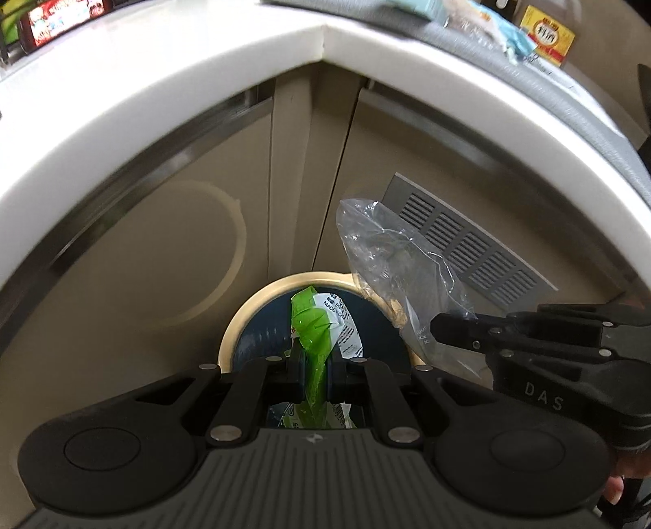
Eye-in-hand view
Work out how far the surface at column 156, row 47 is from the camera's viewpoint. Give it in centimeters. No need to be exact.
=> Approx. 15 centimeters
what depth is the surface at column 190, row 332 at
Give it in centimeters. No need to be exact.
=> Approx. 34 centimeters
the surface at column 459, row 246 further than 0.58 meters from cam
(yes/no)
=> No
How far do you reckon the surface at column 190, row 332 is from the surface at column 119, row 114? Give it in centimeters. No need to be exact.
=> Approx. 28 centimeters
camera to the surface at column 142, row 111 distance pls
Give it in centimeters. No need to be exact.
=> Approx. 12 centimeters
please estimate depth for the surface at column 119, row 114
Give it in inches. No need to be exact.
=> Approx. 4 inches
